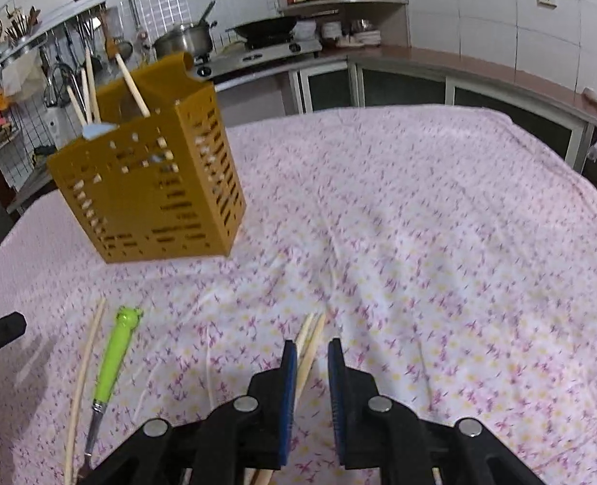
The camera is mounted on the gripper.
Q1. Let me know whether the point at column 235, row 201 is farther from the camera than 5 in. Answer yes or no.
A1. Yes

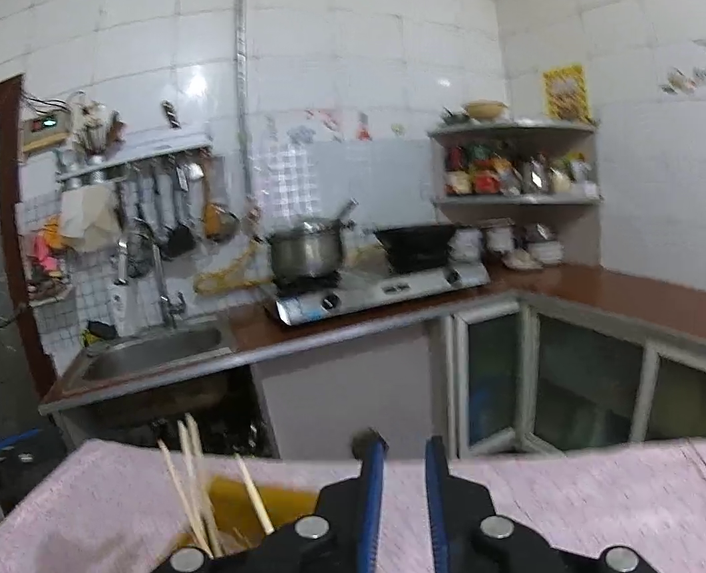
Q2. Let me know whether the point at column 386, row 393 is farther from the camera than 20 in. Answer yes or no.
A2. Yes

